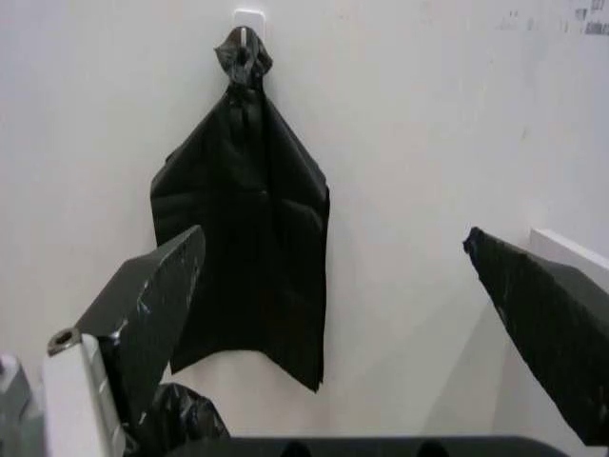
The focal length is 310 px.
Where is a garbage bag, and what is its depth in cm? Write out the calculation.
Location: (242, 180)
Edges: (151, 204), (329, 210)
Apparent size = √((329 - 151)² + (210 - 204)²) = 178 px
Real size ≈ 27.3 cm
Distance from the camera = focal length · real size / apparent size = 310 · 27.3 / 178 = 47.5 cm
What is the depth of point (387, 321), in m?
0.579
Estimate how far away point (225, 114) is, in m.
0.487
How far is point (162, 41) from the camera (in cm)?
49.2
